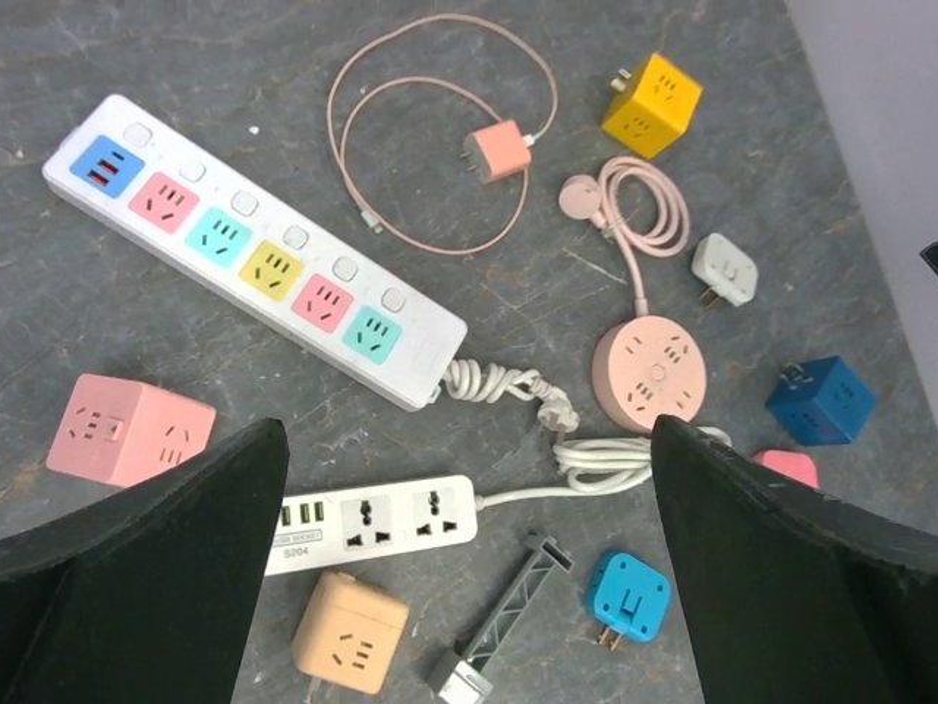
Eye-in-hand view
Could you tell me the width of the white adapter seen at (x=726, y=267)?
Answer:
7.3 centimeters
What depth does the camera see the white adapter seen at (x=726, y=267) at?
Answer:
60.1 centimeters
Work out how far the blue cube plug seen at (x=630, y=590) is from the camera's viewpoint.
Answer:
51.3 centimeters
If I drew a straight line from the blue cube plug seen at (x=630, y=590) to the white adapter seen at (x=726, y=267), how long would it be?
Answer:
30.8 centimeters
